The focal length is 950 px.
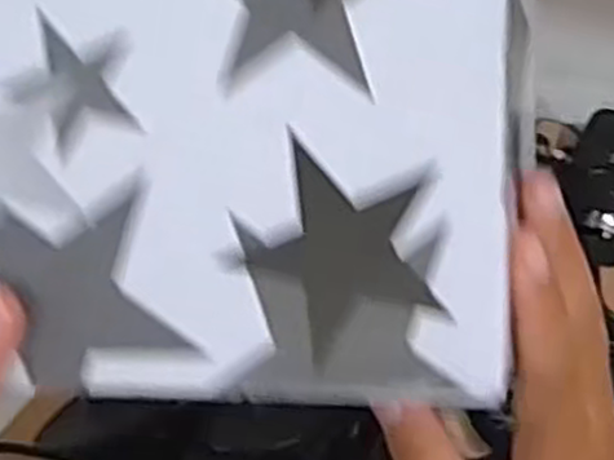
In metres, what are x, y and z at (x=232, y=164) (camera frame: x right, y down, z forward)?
(-0.016, -0.015, 0.235)

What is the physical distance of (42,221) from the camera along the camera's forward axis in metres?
0.247

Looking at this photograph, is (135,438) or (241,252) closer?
(241,252)

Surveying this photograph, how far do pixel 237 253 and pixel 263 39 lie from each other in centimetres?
5.0

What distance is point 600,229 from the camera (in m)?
0.713

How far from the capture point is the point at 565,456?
254 mm

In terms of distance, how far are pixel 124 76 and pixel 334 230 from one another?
0.197ft

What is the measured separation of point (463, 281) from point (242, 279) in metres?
0.052

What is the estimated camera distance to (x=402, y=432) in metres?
0.285

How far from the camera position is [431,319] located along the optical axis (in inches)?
8.77

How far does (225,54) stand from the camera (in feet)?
0.770

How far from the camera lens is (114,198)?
0.243m

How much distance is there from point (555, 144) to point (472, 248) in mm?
660

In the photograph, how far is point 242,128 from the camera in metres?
0.234

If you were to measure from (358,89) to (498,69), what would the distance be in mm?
33

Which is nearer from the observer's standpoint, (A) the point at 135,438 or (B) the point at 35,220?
(B) the point at 35,220

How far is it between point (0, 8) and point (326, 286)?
0.322 ft

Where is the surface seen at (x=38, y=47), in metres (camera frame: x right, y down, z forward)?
(-0.059, -0.042, 0.247)

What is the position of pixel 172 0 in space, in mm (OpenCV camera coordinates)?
(-29, -52, 238)

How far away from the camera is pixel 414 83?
223mm
